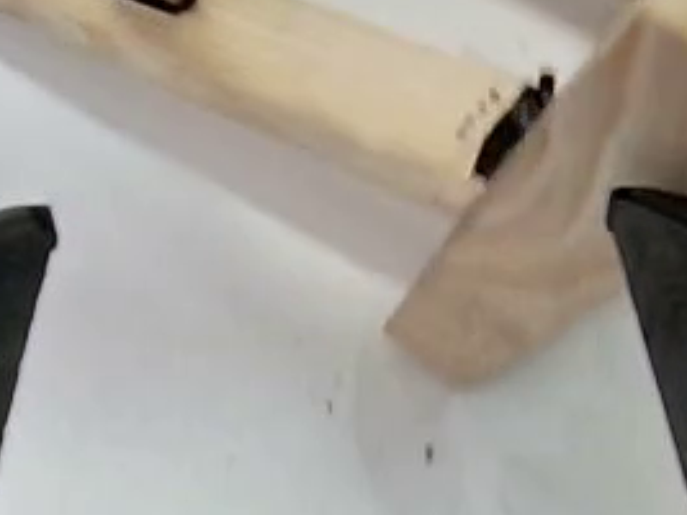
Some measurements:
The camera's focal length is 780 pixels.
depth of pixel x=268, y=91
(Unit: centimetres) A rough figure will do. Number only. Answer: 21
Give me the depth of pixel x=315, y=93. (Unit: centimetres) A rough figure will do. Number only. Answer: 21
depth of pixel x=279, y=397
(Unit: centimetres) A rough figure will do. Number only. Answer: 19
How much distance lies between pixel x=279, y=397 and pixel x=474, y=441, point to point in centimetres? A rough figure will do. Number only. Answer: 5
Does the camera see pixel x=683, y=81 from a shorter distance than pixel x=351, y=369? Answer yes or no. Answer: Yes
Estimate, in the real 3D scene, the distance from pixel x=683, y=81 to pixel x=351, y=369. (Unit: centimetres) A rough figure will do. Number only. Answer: 12
